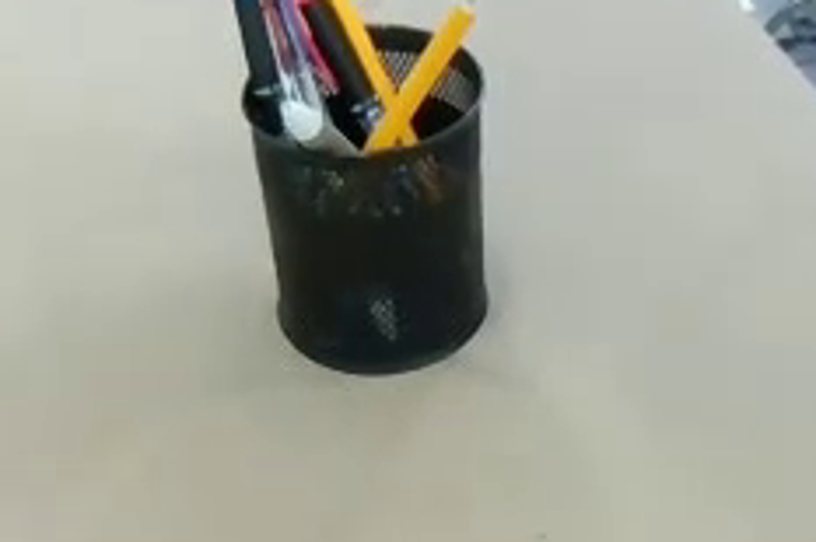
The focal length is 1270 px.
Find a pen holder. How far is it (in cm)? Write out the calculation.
Pixel: (372, 236)
Edge pixels: (269, 237), (477, 205)
Size in pixels = √((477 − 269)² + (237 − 205)²) = 210 px
True size ≈ 7.3 cm
Depth = focal length × true size / size in pixels = 1270 × 7.3 / 210 = 44.1 cm
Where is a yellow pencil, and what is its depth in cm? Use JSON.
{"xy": [397, 131], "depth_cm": 39.5}
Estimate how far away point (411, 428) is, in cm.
43.5
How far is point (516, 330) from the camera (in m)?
0.468
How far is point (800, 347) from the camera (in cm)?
46.4
